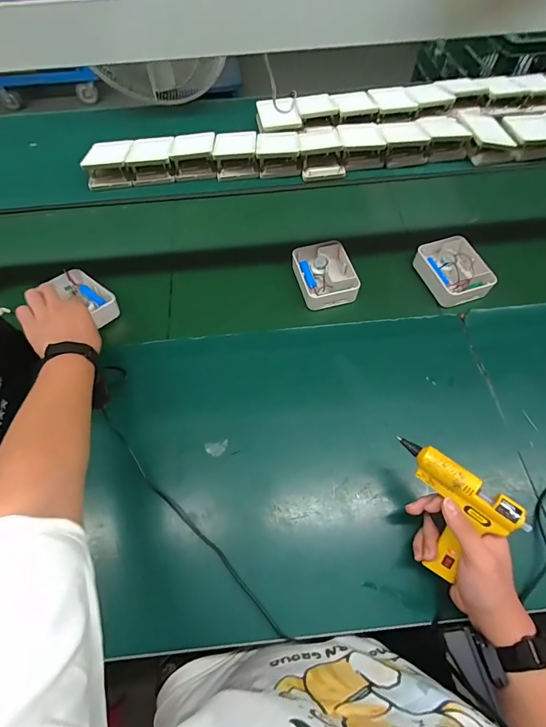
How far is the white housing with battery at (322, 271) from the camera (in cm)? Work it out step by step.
Endpoints: (319, 243), (334, 306)
Real size ≈ 12.5 cm
Apparent size = sqrt((334 - 319)^2 + (306 - 243)^2) = 65 px
Focal length ≈ 360 px
Depth = focal length * real size / apparent size = 360 * 12.5 / 65 = 69.2 cm
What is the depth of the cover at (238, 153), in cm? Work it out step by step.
Endpoints: (235, 132), (235, 179)
Real size ≈ 11.4 cm
Apparent size = 179 - 132 = 47 px
Depth = focal length * real size / apparent size = 360 * 11.4 / 47 = 87.3 cm
